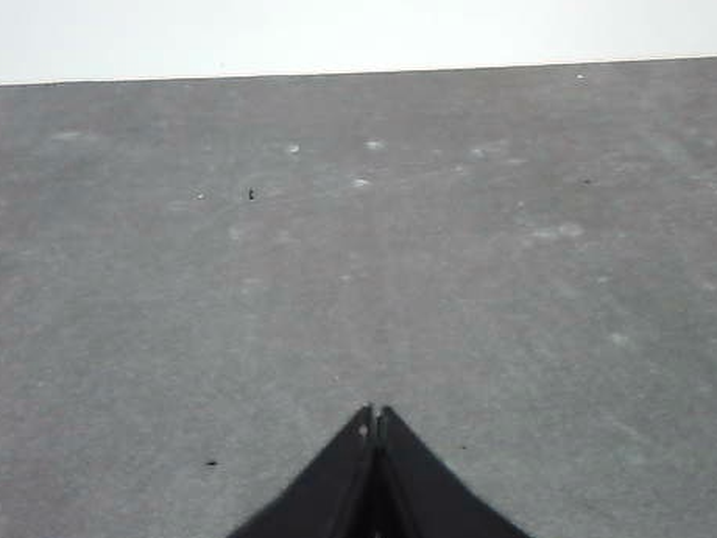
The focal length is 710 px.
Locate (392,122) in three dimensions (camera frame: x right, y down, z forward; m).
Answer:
(0.028, -0.122, 0.592)

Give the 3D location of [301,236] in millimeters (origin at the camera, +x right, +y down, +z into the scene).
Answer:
(-34, -20, 429)

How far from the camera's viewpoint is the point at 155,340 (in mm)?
342

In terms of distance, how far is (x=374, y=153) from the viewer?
0.54 metres

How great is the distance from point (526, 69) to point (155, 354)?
0.52 m

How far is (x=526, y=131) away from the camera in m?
0.57

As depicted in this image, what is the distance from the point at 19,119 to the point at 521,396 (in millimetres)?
502

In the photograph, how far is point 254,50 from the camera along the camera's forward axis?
0.69m

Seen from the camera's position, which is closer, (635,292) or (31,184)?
(635,292)

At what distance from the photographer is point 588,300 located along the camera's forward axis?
1.195 ft

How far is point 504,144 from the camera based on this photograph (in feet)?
1.80

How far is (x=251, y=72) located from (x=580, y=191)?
36.8cm

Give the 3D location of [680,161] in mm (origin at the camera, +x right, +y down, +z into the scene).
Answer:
(233, -78, 512)

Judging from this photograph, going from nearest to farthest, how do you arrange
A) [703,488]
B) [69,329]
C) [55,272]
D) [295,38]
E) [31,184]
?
[703,488]
[69,329]
[55,272]
[31,184]
[295,38]

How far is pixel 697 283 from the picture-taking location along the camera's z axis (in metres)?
0.38

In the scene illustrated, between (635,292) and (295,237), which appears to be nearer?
(635,292)

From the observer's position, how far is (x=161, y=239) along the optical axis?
428 mm

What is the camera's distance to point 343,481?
0.326 feet

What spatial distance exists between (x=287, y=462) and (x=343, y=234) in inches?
7.27

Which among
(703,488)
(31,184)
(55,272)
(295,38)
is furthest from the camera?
(295,38)

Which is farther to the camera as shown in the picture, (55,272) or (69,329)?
(55,272)

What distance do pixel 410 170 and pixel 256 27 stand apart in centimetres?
26.9

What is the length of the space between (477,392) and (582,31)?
1.714 ft
